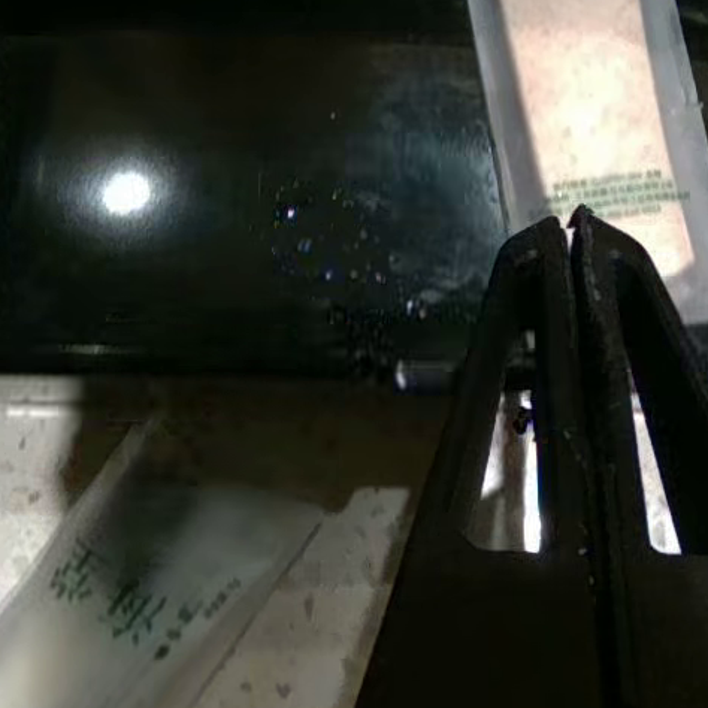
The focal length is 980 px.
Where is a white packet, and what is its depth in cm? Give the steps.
Pixel: (66, 696)
Edge pixels: (21, 582), (191, 705)
Apparent size = √((191 − 21)² + (705 − 582)²) = 210 px
Physical size ≈ 3.5 cm
Depth = focal length × physical size / apparent size = 980 × 3.5 / 210 = 16.3 cm
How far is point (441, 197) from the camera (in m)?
0.176
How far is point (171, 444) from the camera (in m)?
0.166
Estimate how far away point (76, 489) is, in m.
0.172
